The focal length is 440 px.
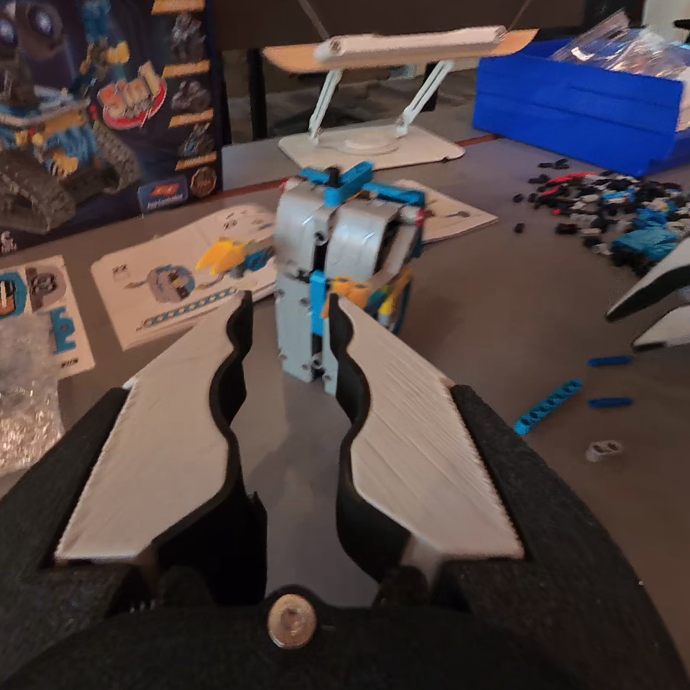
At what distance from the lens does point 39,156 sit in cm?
34.0

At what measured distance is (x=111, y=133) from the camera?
368 millimetres

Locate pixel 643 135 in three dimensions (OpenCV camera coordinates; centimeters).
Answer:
(32.7, -23.3, 52.4)

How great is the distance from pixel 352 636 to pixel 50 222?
0.45m

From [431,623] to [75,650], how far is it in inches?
1.61

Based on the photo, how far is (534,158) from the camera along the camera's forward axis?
60.0 cm

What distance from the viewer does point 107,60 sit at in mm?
335

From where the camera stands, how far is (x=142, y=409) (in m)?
0.08

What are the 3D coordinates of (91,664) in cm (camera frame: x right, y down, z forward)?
(-2.8, 3.5, 4.5)

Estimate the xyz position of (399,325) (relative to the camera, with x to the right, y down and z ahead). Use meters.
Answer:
(0.031, -0.012, 0.272)

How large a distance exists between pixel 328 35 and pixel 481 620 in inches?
20.21

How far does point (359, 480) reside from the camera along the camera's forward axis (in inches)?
2.94

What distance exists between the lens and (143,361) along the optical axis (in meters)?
0.27

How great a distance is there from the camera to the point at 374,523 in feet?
0.23

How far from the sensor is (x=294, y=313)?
0.792ft
